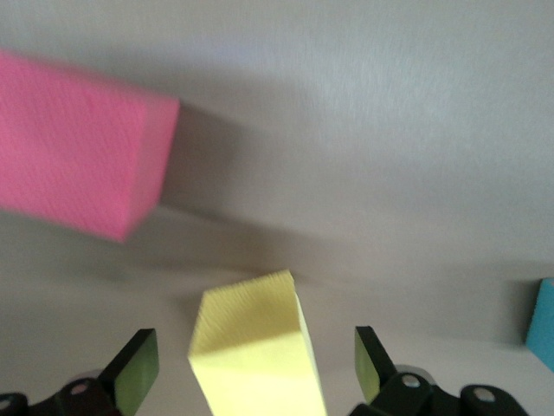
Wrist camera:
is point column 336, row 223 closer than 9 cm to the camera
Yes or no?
No
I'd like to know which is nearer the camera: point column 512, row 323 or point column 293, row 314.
It's point column 293, row 314.
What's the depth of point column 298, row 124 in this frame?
Maybe 18.8 cm.
